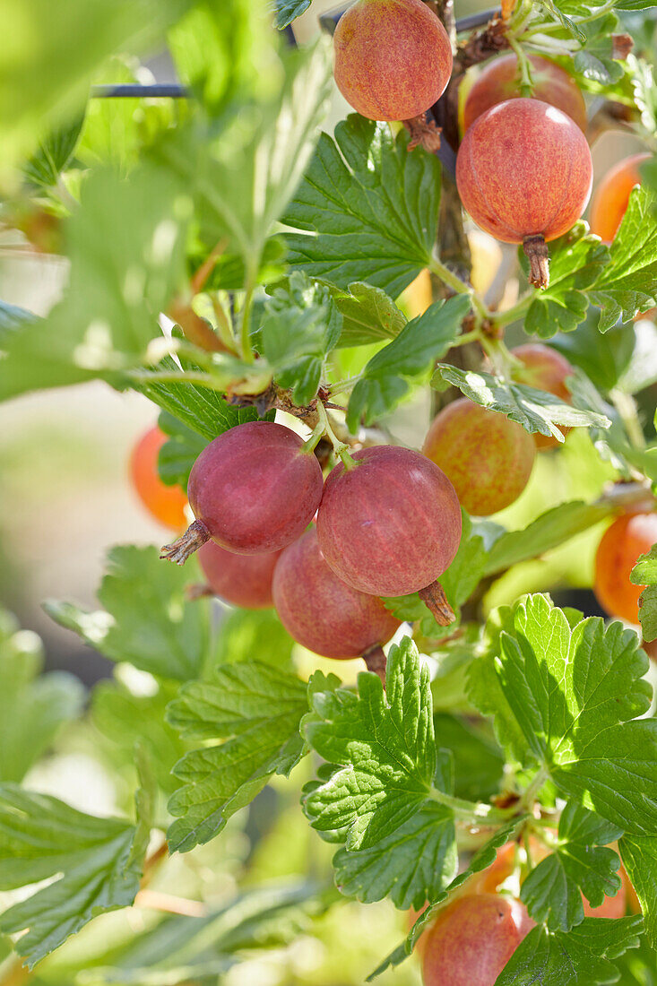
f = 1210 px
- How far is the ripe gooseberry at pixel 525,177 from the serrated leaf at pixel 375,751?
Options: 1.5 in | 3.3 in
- 3.3 in
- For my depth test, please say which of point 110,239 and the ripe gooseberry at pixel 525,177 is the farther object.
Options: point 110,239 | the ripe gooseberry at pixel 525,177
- the ripe gooseberry at pixel 525,177
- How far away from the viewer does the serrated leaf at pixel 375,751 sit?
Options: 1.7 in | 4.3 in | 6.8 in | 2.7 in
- 6.8 in
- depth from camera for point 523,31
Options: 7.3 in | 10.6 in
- 7.3 in
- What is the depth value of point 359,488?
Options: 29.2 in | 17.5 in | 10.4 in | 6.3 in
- 6.3 in
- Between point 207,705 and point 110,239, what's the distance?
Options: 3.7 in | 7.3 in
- 3.7 in
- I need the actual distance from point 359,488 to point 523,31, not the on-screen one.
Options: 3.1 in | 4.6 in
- 3.1 in
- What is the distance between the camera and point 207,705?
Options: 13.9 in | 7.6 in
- 7.6 in
